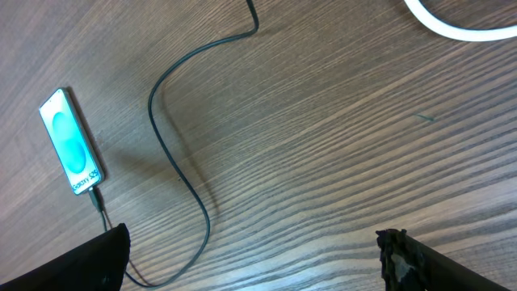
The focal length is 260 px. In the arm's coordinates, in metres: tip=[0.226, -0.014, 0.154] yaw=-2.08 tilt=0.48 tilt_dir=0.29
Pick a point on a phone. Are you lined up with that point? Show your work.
Phone: at (76, 154)
Where the gripper would land: (318, 164)
Gap right in the image ≈ -0.336 m
Gap up in the image ≈ -0.009 m (measured in the arm's xy plane; from this camera angle, the point appears above the landing spot)
Image right, in the arm's axes = (cos(yaw), sin(yaw)) = (cos(-2.08), sin(-2.08)) = (-0.487, -0.873)
Image up, in the arm's axes = (-sin(yaw), cos(yaw)) = (0.873, -0.487)
Move = gap right × image right + gap up × image up = -0.336 × (-0.487, -0.873) + (-0.009) × (0.873, -0.487) = (0.156, 0.298) m
Target = tip + move = (0.226, -0.014) + (0.156, 0.298) = (0.382, 0.284) m
Length of the move = √(0.156² + 0.298²) = 0.336 m
Lined up (within 0.02 m)? 0.336 ≥ 0.02, so no
